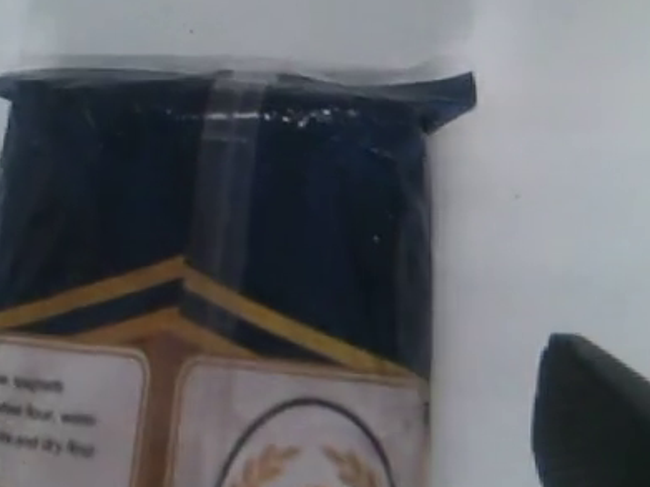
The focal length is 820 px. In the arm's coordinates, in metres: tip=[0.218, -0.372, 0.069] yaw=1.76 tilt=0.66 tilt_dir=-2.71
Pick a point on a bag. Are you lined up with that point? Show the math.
Bag: at (201, 311)
Where the gripper would land if it went straight down: (285, 397)
Gap right in the picture ≈ -0.014 m
Gap up in the picture ≈ 0.014 m
Picture right, in the arm's axes = (cos(yaw), sin(yaw)) = (cos(1.76), sin(1.76)) = (-0.188, 0.982)
Picture up, in the arm's axes = (-sin(yaw), cos(yaw)) = (-0.982, -0.188)
Move = gap right × picture right + gap up × picture up = -0.014 × (-0.188, 0.982) + 0.014 × (-0.982, -0.188) = (-0.011, -0.016) m
Target = tip + move = (0.218, -0.372) + (-0.011, -0.016) = (0.207, -0.388) m
Distance to move = √((-0.011)² + (-0.016)²) = 0.019 m
Lined up (within 0.02 m)? 0.019 < 0.02, so yes
